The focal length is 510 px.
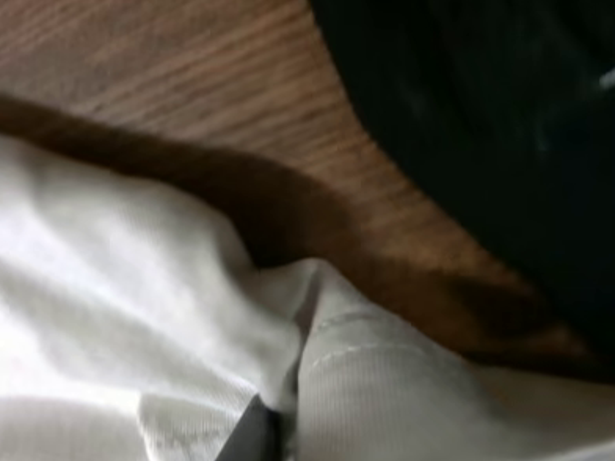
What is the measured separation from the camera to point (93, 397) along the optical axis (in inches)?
4.45

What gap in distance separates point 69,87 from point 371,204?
65 millimetres

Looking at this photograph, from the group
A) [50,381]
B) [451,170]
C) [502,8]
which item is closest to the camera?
[502,8]

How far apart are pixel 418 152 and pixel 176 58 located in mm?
50

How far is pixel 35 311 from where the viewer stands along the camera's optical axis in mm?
109

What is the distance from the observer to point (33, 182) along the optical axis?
0.333ft

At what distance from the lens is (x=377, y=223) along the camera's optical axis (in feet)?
0.30

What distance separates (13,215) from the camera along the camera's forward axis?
103mm

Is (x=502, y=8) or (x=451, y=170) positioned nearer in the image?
(x=502, y=8)

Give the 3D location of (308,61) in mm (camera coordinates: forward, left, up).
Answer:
(88, 0, 29)

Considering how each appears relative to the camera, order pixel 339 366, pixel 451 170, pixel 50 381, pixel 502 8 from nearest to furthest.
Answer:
pixel 502 8
pixel 451 170
pixel 339 366
pixel 50 381

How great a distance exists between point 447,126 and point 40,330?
9.4cm

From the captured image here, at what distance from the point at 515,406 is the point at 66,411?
0.10m

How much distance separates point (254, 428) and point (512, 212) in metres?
0.05

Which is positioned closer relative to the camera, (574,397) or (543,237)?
(543,237)

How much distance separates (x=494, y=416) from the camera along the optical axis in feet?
0.28

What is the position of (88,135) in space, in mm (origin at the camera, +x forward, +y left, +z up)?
(102, 44, 19)

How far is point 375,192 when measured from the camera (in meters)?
0.09

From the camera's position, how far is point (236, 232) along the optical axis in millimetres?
97

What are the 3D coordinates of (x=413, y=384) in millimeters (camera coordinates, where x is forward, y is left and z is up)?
(87, -18, -26)

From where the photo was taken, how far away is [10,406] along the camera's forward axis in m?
0.12

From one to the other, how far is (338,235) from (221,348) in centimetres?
3.1

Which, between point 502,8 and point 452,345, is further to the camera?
point 452,345
